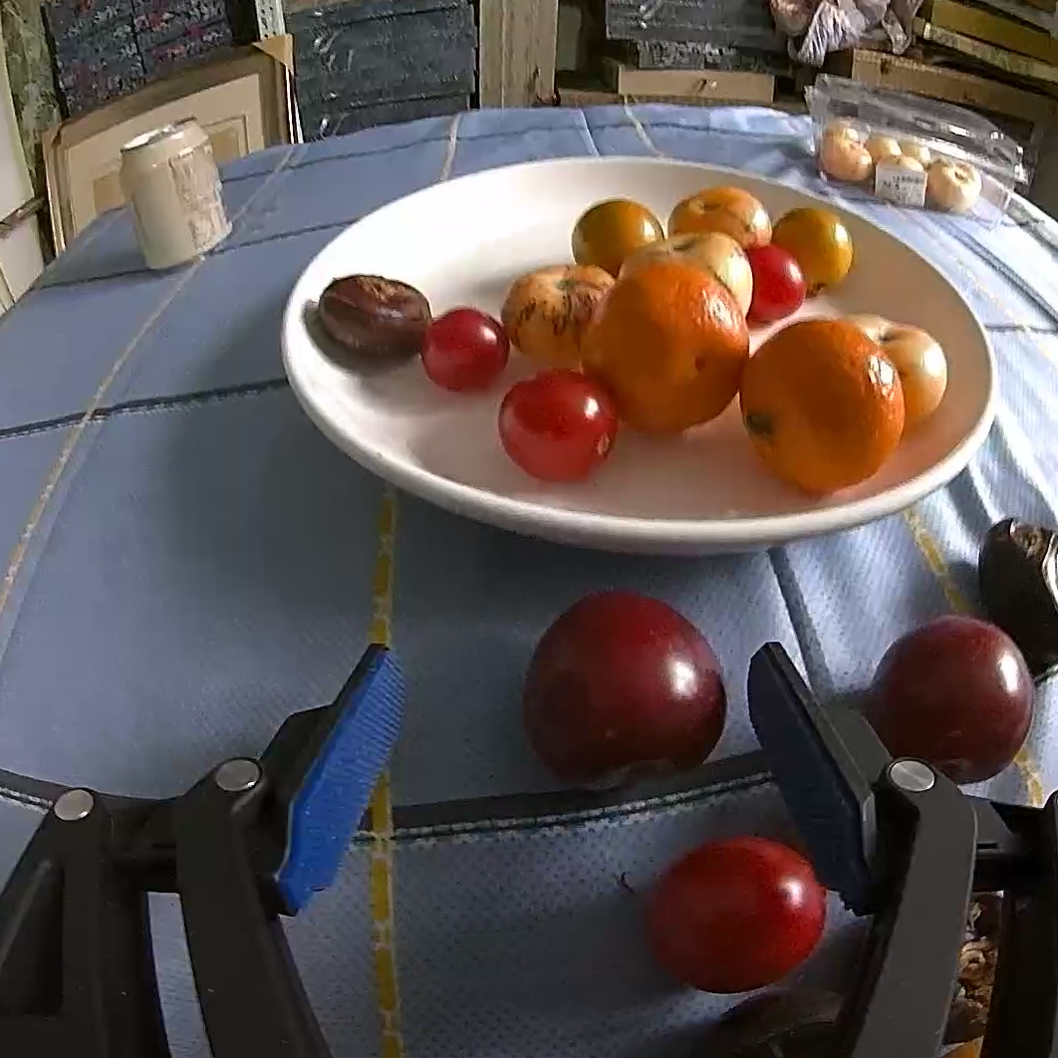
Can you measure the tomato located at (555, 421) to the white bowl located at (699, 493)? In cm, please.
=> Around 4.5 cm
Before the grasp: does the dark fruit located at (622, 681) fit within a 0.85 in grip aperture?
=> Nope
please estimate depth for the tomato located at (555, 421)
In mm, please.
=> Around 153 mm
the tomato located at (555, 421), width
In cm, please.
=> Around 3.1 cm
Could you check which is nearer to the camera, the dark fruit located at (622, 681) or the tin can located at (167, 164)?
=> The dark fruit
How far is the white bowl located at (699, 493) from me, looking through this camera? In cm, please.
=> Around 16.6 cm
